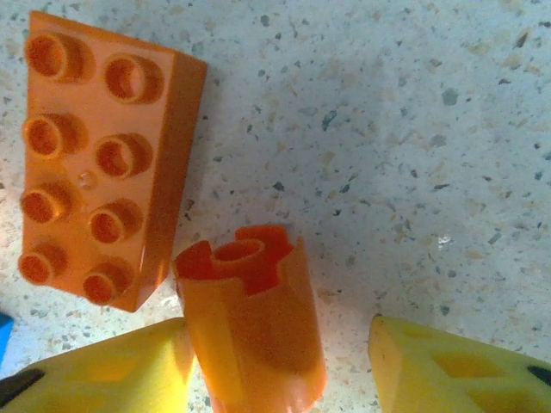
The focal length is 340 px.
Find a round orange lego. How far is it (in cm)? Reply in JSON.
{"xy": [253, 327], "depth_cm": 7.2}
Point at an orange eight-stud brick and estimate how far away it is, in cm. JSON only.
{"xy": [102, 160], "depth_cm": 7.1}
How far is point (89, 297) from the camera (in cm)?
8.1
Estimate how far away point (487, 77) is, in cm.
7.7
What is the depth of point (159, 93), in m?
0.068
